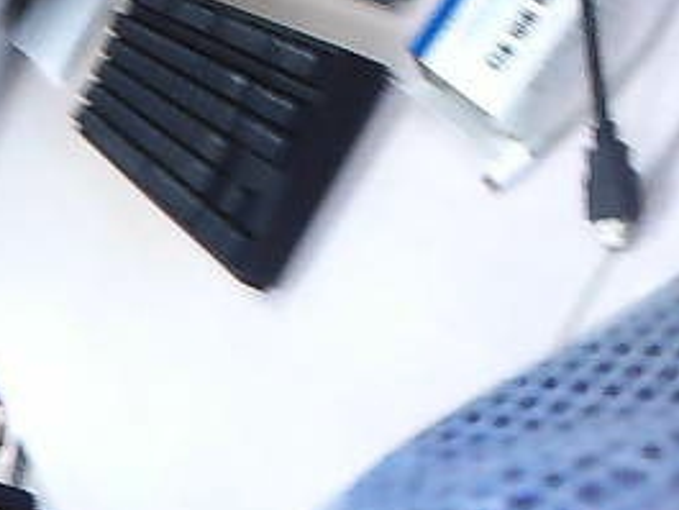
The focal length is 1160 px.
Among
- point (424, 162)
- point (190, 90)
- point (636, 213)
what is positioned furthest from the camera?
point (190, 90)

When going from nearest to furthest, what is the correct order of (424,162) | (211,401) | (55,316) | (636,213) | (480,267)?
(636,213) < (480,267) < (424,162) < (211,401) < (55,316)

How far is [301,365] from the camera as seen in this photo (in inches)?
22.75

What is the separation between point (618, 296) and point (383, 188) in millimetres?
174

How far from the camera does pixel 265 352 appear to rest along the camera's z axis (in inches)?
24.03

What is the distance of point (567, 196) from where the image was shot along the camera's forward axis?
480mm

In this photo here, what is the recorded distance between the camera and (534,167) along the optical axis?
503 mm

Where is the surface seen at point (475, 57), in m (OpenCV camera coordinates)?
(0.062, -0.090, 0.529)

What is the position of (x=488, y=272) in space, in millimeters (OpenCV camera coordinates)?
(63, 8, 499)

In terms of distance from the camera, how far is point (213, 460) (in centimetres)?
60.6

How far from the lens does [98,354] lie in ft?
2.51

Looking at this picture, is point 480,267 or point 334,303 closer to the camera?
point 480,267

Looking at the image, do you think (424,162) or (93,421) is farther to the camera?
(93,421)

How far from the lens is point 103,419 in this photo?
721 millimetres

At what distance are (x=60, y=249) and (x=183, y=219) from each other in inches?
9.50

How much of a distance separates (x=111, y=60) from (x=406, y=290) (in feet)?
1.33

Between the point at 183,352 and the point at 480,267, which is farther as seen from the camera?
the point at 183,352

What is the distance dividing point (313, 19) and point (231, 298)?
18.4cm

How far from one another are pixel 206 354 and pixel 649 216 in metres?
0.29

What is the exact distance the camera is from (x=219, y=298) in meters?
0.67

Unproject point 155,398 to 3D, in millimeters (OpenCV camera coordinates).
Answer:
(-108, 84, 682)

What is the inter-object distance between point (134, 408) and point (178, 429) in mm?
60

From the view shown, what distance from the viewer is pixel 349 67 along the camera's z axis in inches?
23.70
